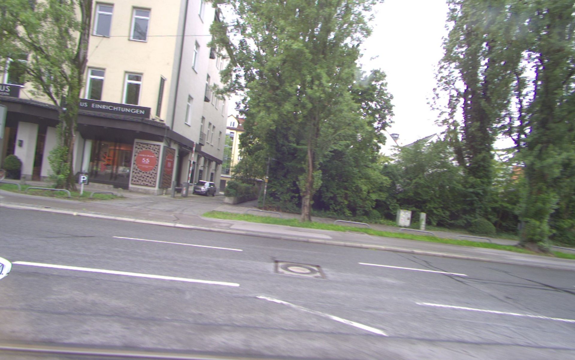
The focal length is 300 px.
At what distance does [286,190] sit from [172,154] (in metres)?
8.79

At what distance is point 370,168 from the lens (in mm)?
23168

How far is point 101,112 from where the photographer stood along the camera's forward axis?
19.1 metres

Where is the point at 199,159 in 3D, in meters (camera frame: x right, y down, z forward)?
(-9.58, -2.98, 31.85)

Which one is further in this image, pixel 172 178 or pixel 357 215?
pixel 172 178

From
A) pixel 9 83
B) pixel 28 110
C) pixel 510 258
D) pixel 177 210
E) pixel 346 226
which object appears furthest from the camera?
pixel 9 83

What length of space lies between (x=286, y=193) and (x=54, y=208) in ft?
42.7

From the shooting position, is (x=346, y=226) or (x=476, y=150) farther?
(x=476, y=150)

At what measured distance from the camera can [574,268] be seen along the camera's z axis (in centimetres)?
1145

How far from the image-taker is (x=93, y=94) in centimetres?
2194

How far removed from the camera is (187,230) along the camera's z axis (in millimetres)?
9763

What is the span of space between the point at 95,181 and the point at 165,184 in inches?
176

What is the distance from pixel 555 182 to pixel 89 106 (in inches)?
1040

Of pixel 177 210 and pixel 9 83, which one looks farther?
pixel 9 83

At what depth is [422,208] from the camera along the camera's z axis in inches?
881

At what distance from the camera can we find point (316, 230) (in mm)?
12915

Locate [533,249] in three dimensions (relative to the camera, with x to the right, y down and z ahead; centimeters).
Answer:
(1179, 282, 1423)

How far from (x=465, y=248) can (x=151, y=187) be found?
1865 cm

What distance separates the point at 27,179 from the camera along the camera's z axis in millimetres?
18882

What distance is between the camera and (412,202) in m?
22.0

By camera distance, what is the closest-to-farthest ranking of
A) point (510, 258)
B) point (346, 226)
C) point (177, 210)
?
point (510, 258) < point (177, 210) < point (346, 226)

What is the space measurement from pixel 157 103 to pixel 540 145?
2219 centimetres

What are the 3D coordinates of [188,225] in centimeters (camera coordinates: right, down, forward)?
(-356, 126, 1043)
